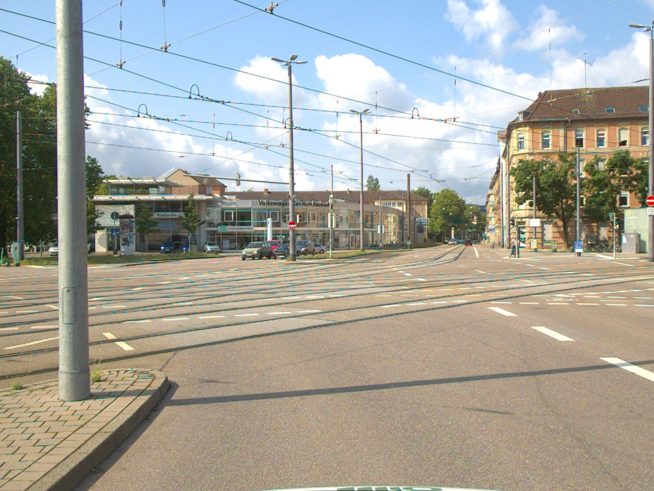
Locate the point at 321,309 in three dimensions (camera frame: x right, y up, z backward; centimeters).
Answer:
(-13, -138, -1488)

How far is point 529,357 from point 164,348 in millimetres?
5219

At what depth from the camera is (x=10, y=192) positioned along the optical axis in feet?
201

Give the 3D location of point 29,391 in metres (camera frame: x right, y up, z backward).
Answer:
(-2.81, -1.32, -6.37)

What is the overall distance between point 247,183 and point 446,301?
33956mm

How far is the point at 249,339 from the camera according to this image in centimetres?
1051

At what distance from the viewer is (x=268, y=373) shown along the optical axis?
7.78m

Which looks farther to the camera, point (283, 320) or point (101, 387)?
point (283, 320)

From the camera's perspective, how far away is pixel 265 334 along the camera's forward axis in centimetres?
1114

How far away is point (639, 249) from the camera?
62.2 m

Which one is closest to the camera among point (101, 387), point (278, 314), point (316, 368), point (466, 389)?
point (101, 387)

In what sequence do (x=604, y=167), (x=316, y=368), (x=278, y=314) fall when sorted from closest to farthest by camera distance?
(x=316, y=368) < (x=278, y=314) < (x=604, y=167)

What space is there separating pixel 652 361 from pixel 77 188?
6682cm

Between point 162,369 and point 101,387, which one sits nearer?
point 101,387

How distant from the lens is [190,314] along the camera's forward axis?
47.5 ft

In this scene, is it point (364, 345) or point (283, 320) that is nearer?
point (364, 345)

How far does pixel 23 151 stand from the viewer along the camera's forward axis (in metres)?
57.9

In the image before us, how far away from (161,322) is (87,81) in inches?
274

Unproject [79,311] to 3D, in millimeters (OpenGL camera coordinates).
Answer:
(-5618, -1424, -15222)

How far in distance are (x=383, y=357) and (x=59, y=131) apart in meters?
65.5

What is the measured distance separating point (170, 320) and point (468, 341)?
596cm

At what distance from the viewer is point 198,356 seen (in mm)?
8946

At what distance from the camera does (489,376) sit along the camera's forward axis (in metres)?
7.77
